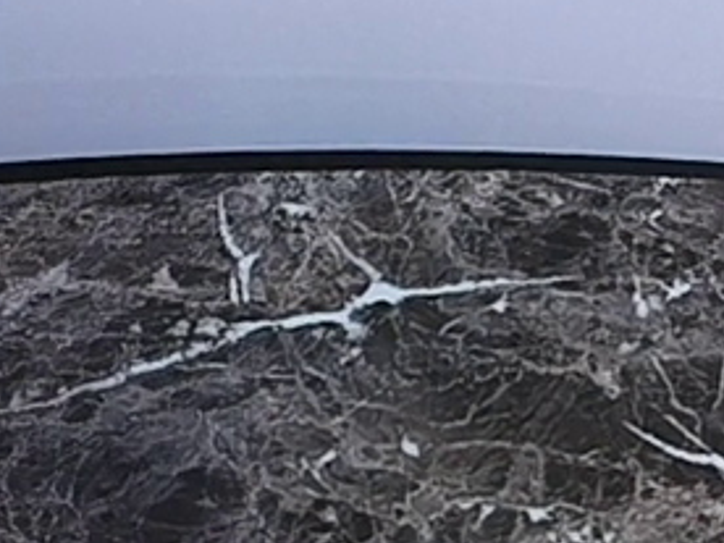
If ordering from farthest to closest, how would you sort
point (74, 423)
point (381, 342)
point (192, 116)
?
point (192, 116) > point (381, 342) > point (74, 423)

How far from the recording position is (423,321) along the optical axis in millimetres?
426

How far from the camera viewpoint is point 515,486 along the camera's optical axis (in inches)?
14.73

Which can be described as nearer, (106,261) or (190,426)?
(190,426)

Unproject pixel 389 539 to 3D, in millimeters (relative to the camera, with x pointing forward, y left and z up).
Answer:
(351, -10, -107)

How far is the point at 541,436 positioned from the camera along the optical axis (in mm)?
392

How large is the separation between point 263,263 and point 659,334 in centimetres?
20.1

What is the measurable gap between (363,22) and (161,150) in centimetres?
13.3

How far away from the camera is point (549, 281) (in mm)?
453

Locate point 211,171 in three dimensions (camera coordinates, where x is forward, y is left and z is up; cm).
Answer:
(47.2, 8.0, 5.3)

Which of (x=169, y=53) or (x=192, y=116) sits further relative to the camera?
(x=192, y=116)

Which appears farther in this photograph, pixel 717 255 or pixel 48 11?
pixel 717 255

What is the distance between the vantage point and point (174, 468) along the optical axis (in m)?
0.360

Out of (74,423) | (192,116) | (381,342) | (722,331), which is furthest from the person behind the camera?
(192,116)

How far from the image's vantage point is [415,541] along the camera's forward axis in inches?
13.86

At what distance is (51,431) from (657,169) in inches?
14.73

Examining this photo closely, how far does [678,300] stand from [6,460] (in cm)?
33.9

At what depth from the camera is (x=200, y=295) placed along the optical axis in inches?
16.50

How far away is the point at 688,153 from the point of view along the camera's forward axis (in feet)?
1.832

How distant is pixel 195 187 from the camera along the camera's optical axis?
1.522ft

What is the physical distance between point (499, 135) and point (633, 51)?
0.305 feet

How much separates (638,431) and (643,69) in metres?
0.223

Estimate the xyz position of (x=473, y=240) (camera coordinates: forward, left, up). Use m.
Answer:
(0.464, -0.057, 0.016)
